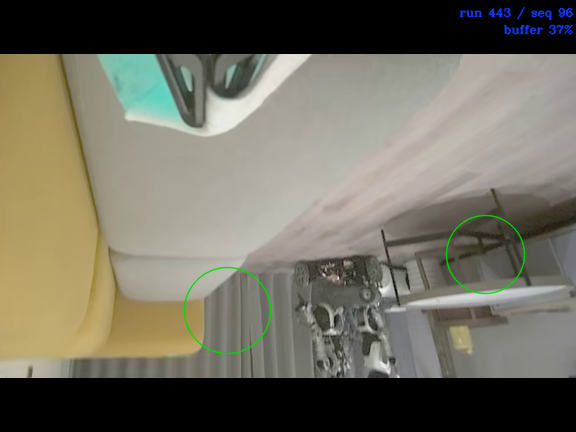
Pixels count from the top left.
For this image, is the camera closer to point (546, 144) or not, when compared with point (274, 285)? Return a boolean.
True
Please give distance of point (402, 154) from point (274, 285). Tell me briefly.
Best guess: 2.49 metres.
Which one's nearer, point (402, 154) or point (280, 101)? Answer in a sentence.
The closer one is point (280, 101).
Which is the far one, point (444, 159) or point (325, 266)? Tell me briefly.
Probably point (325, 266).
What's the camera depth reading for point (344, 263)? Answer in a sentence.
The camera is 3.35 metres from point (344, 263).
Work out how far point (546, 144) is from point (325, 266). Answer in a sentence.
That's roughly 2.00 metres.
